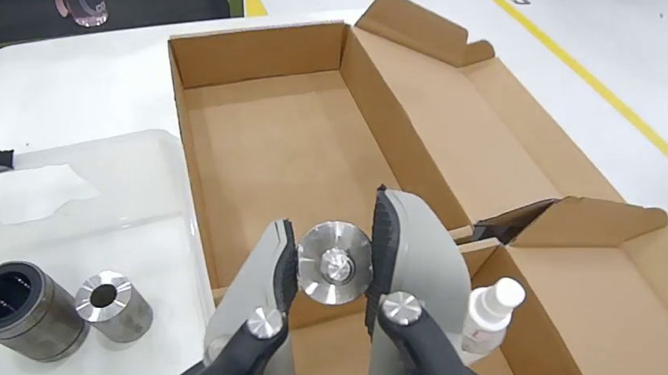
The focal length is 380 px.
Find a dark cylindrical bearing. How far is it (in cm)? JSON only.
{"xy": [20, 311], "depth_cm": 23.8}
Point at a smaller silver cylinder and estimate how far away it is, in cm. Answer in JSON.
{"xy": [111, 305], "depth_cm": 26.6}
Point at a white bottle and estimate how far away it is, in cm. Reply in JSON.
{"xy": [490, 314], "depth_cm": 20.9}
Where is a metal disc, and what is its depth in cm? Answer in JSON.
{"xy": [335, 270], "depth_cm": 12.2}
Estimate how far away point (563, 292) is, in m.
0.302
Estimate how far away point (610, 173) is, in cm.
135.8
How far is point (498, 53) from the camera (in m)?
1.738
